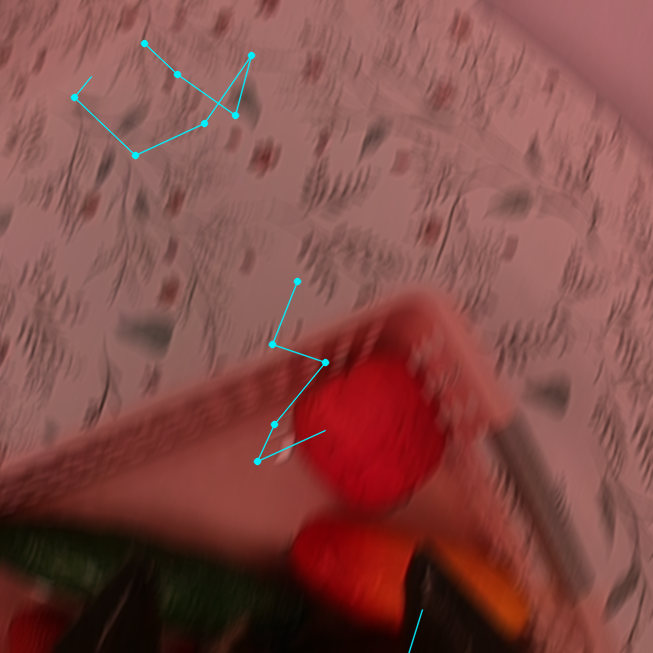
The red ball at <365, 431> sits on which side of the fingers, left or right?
Right
